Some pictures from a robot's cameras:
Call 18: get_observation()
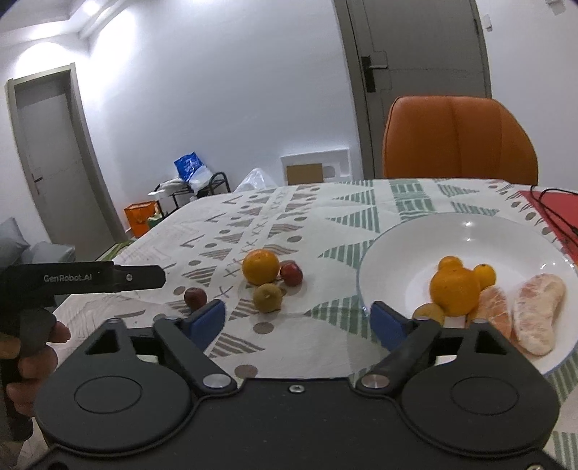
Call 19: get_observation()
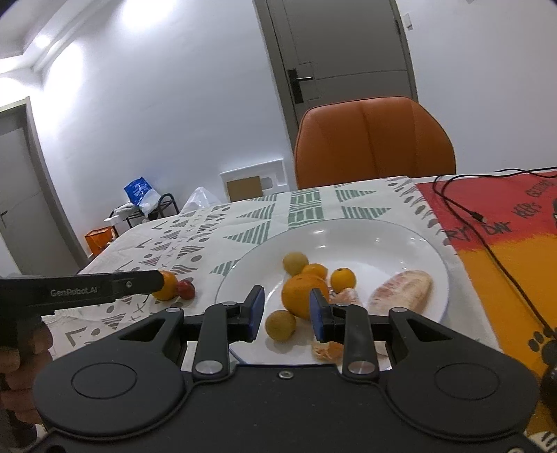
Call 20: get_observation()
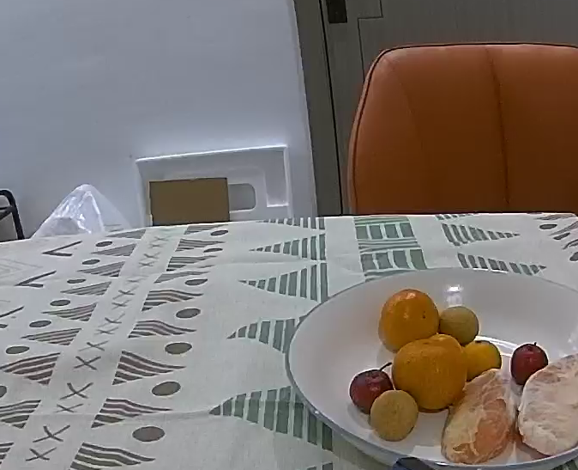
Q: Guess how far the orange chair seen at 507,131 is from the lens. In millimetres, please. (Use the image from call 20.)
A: 904 mm.
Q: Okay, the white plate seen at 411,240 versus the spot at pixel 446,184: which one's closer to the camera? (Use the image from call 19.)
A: The white plate seen at 411,240.
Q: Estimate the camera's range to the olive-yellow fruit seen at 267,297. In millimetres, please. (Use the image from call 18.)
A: 241 mm.
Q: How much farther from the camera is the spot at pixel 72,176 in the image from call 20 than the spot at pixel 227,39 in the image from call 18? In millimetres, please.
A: 591 mm.
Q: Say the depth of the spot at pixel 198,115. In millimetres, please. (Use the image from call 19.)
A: 1637 mm.
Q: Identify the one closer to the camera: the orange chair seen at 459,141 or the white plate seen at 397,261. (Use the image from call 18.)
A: The white plate.
